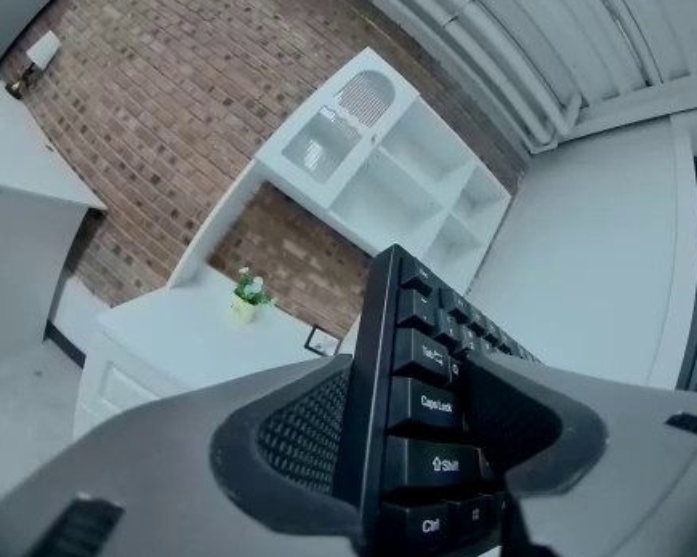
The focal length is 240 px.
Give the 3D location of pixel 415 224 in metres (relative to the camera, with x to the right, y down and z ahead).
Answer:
(0.313, -0.251, 1.088)

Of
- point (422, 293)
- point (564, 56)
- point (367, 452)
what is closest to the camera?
point (367, 452)

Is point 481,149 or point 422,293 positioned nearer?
point 422,293

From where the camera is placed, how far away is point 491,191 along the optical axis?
1043 millimetres

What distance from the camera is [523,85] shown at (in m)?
0.922

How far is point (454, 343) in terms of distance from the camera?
4.62 inches

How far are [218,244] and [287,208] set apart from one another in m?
0.337

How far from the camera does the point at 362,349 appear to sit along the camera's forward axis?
0.378 ft

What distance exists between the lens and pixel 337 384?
0.106m

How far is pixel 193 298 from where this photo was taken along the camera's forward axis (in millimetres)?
894

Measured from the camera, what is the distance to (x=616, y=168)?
709 millimetres

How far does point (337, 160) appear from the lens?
0.874 m

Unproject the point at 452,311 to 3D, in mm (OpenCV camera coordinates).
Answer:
(57, 20, 127)

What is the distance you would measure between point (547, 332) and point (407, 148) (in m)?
1.137

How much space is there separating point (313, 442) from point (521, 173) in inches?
77.39

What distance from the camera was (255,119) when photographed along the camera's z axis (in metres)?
0.978

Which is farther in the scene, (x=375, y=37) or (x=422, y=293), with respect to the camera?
(x=375, y=37)

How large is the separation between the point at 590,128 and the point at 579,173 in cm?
32.9

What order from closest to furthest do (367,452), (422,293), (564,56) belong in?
(367,452) < (422,293) < (564,56)

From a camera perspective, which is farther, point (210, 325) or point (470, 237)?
point (470, 237)

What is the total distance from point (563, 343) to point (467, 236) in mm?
667

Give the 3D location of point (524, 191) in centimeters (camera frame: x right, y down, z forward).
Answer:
(121.9, -58.8, 131.8)

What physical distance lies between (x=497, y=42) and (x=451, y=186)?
0.857 m
